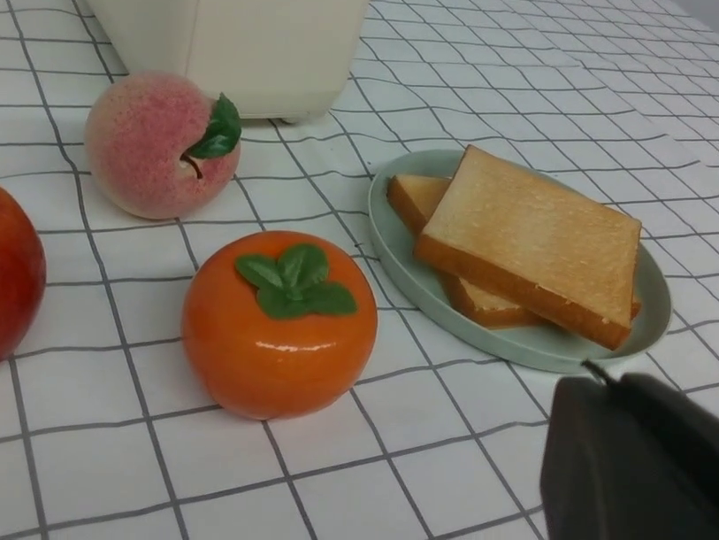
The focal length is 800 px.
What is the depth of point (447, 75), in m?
0.69
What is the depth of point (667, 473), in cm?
9.0
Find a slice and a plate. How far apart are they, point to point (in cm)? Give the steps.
Slice: at (520, 235), depth ≈ 44.5 cm
Plate: at (539, 346), depth ≈ 42.1 cm
Difference in the image plane ≈ 5.8 cm
Depth difference = 44.5 - 42.1 = 2.4 cm
Straight-line distance = √(difference in the image plane² + depth difference²) = √(5.8² + 2.4²) = 6.3 cm
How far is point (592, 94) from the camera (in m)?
0.74
